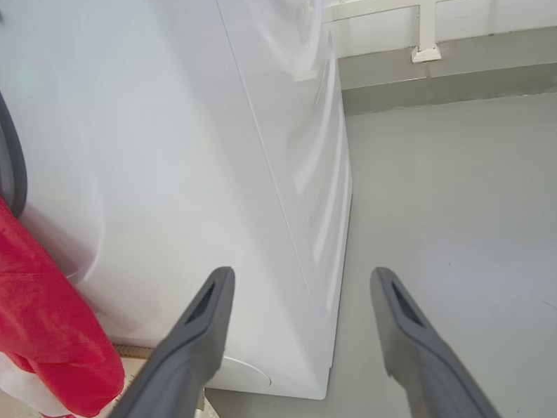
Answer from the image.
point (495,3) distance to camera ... 0.93 m
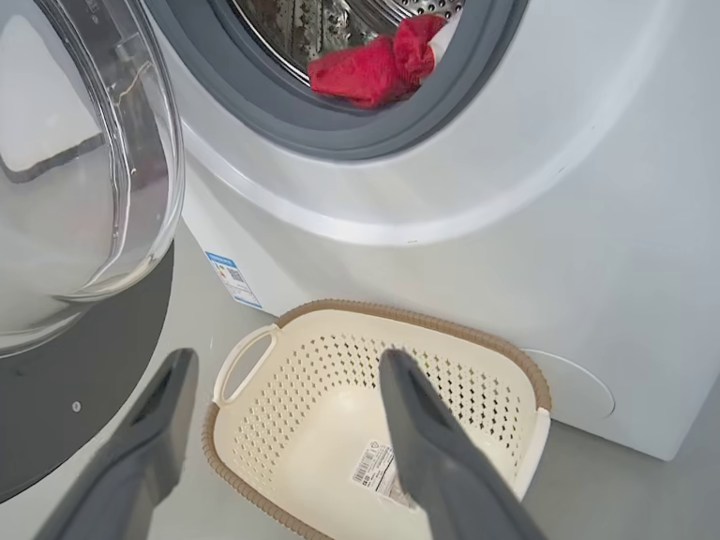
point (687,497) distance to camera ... 0.43 m
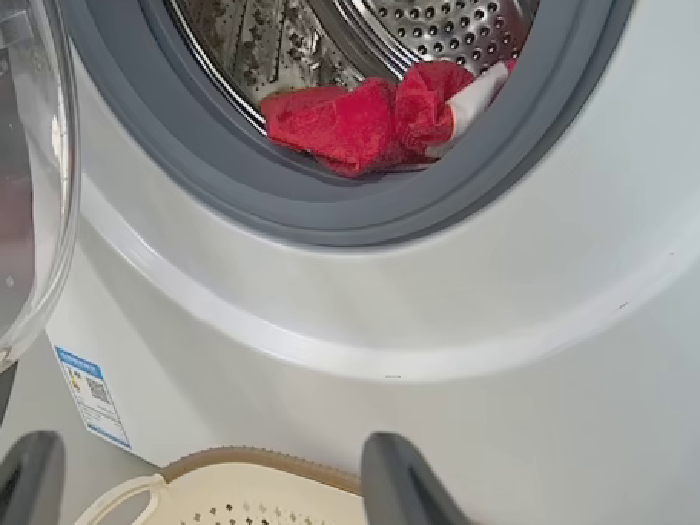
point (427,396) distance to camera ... 0.42 m
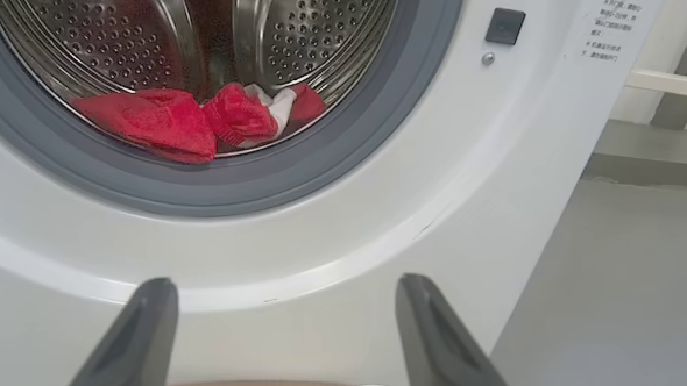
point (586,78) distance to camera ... 0.39 m
